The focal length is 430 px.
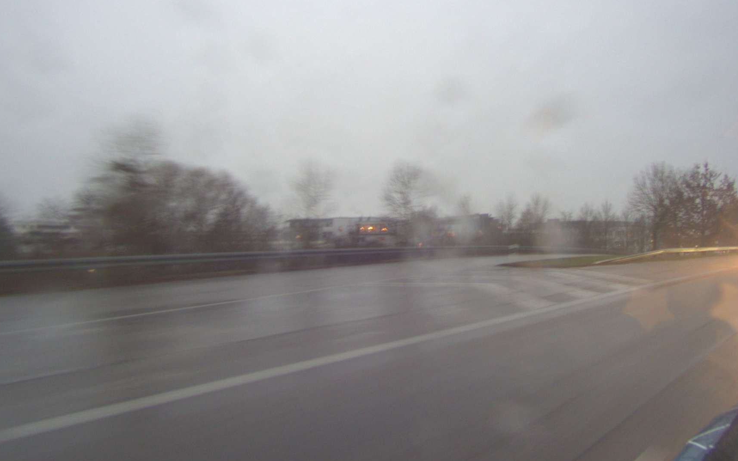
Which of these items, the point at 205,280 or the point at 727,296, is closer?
the point at 727,296

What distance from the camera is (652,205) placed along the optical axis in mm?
37486

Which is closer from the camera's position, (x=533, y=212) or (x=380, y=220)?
(x=380, y=220)

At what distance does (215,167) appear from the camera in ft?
139

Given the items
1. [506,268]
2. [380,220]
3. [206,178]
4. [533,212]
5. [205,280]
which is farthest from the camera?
[533,212]

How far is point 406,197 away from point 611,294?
21016 mm

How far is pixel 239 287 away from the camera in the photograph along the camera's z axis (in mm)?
11926

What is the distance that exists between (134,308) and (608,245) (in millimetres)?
79672

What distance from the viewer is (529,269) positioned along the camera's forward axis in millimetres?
18382

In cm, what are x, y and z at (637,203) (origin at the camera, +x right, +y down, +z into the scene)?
(2386, -228, 3860)

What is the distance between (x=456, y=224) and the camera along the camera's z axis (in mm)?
39670

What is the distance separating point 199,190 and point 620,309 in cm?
3669

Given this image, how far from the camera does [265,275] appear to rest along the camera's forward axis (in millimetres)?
15014

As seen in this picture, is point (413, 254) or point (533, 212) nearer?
point (413, 254)

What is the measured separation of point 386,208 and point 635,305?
74.2ft

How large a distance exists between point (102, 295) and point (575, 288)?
12.1 meters

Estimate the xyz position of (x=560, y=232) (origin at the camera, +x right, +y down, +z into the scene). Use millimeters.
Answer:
(28529, 310, 64446)

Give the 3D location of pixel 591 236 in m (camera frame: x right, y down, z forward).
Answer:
(35.69, 0.84, 69.45)

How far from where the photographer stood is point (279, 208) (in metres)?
25.0

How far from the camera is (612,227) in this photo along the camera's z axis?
76.8 metres

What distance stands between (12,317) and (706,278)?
64.0 ft

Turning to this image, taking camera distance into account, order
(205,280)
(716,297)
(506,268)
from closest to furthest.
(716,297), (205,280), (506,268)

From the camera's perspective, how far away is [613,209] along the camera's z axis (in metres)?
77.2
